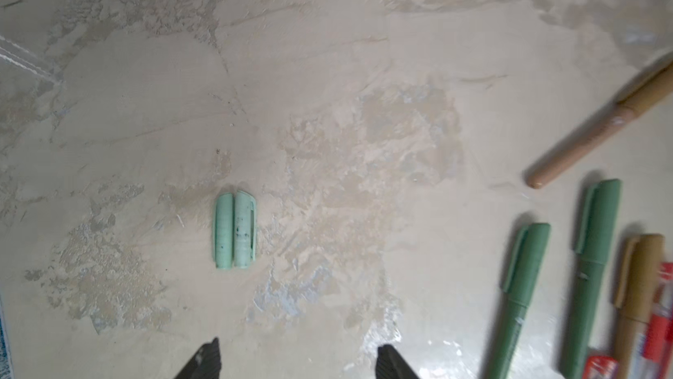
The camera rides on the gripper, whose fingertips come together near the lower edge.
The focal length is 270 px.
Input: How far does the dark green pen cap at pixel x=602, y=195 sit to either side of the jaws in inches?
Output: From here, 8.7 in to the right.
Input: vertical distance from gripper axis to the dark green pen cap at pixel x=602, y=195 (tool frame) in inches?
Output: Roughly 0.2 in up.
